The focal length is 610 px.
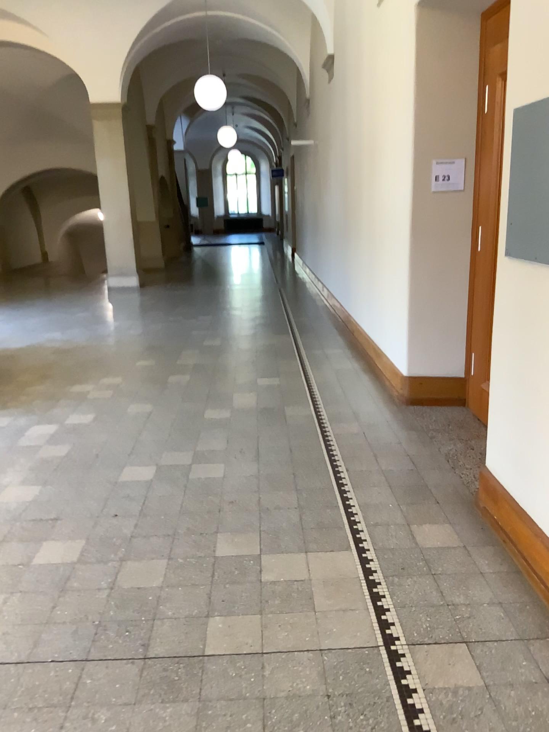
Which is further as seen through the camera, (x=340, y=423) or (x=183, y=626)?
(x=340, y=423)

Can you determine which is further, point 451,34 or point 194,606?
point 451,34

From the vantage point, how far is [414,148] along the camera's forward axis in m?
4.15

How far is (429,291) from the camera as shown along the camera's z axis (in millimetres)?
4367

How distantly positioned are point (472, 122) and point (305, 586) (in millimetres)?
3219

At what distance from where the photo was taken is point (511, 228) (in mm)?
2541

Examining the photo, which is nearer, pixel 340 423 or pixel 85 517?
pixel 85 517

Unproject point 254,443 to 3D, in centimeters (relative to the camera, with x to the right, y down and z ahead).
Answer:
(-12, 55, 392)

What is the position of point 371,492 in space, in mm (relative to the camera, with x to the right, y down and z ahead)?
(521, 709, 3230)

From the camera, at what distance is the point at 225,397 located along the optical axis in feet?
15.8

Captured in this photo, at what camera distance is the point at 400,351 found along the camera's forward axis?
459 cm

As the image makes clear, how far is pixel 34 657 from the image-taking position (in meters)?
2.11

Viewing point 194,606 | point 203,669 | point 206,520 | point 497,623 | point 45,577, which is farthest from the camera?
point 206,520

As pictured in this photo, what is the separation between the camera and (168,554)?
2.71 meters

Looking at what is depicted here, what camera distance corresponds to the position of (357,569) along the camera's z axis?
8.40 ft

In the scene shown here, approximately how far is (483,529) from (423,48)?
308cm

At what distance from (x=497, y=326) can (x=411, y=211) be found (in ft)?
5.64

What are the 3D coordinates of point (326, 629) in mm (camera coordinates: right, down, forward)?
(191, 982, 2209)

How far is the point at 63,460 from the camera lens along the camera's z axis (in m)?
3.76

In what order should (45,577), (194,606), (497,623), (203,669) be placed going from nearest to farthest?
(203,669), (497,623), (194,606), (45,577)

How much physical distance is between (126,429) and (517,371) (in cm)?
267

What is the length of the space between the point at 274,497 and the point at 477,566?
1.08m

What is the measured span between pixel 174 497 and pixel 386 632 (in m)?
1.43
